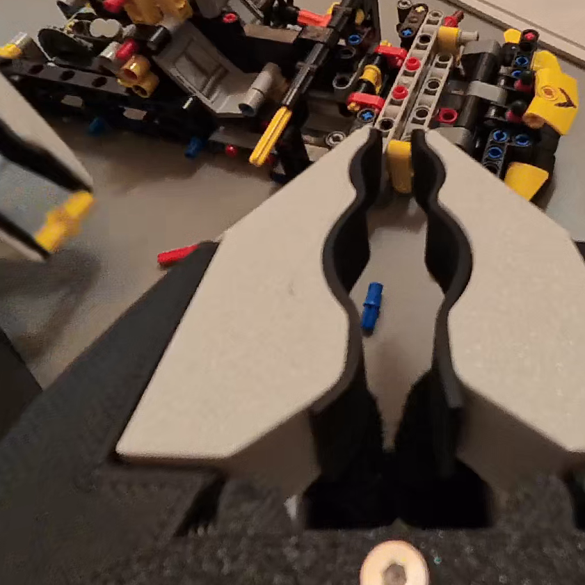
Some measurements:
**Question:** Between the surface at (569, 380) and the surface at (174, 567), how far is it (centimetres)?
**Answer:** 4.8 centimeters

**Question:** The surface at (554, 176) vs the surface at (569, 380): is the first one nearer the camera? (Y/N)
**Answer:** N

**Question:** I'd like the distance from the camera to the surface at (339, 17). (Unit: centimetres)
**Answer:** 20.2 centimeters

